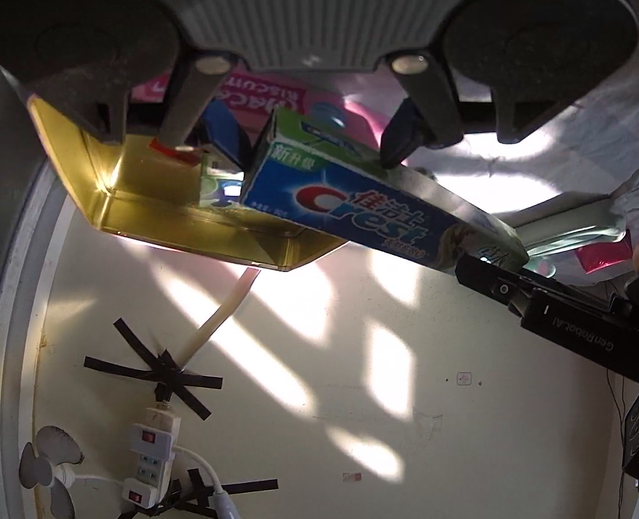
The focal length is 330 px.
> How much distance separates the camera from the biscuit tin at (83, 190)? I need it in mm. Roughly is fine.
328 mm
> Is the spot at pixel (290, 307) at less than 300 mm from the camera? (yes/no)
No
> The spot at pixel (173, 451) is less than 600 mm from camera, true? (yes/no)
Yes
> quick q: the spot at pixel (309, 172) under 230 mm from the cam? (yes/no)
Yes
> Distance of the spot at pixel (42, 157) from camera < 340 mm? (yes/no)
No
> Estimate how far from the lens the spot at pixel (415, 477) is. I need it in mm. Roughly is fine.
484 mm
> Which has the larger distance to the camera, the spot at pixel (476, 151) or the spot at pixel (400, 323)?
The spot at pixel (400, 323)
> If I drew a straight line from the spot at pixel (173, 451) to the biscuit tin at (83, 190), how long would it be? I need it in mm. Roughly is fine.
358 mm
